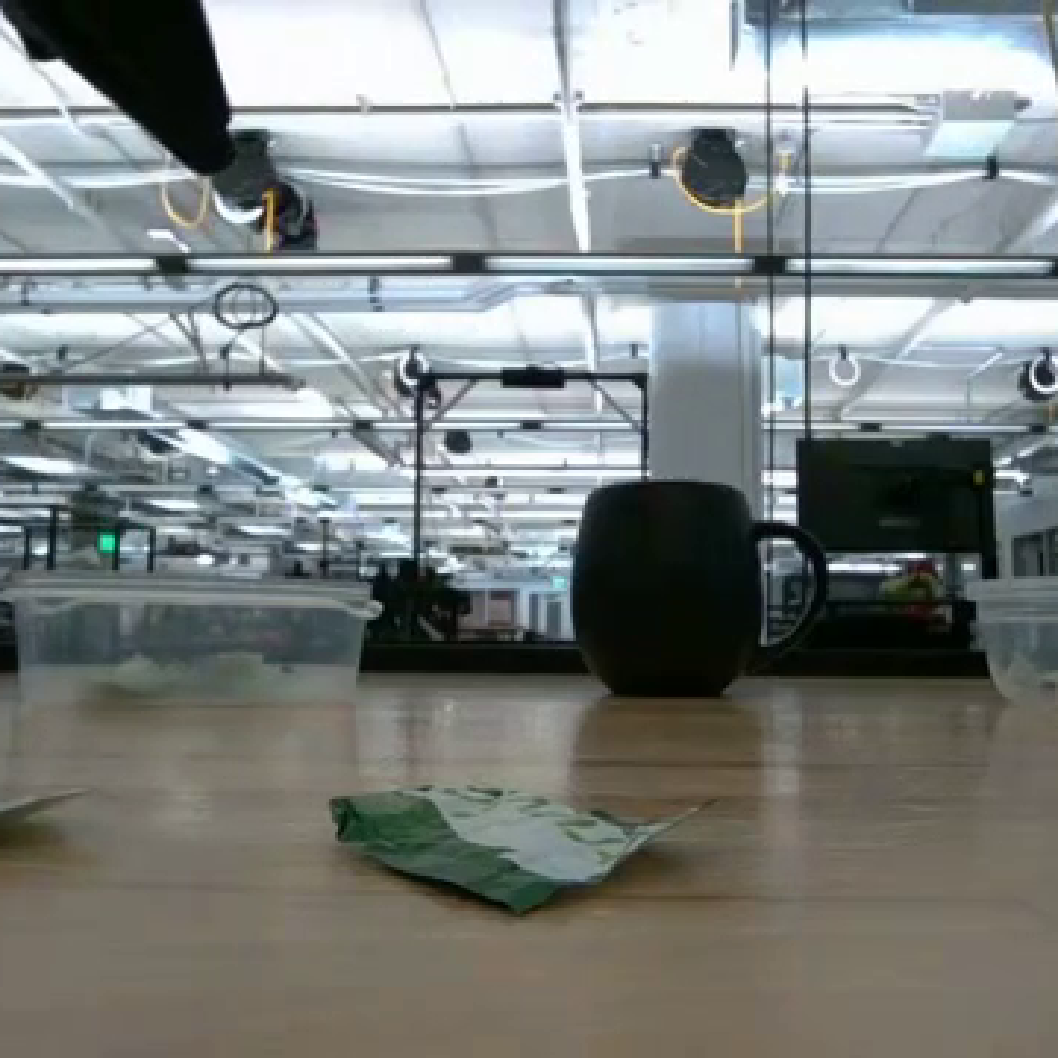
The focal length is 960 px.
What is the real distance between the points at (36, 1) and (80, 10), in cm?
4.6
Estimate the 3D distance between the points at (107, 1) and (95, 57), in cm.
4.3
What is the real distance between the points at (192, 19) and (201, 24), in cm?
0.2
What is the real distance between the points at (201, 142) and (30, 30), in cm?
8.9
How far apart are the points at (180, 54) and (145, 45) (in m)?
0.008
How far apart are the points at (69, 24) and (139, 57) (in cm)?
5.1
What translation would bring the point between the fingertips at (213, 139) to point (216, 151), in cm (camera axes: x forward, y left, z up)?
1.3, 0.4, 0.2
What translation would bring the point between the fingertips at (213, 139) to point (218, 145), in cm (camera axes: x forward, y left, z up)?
1.3, 0.4, 0.4
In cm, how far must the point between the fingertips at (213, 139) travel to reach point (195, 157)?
1.4
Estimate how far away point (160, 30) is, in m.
0.226
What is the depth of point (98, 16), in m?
0.221
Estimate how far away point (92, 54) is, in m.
0.257
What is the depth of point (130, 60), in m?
0.229
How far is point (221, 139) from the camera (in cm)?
26.4
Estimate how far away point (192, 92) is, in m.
0.232
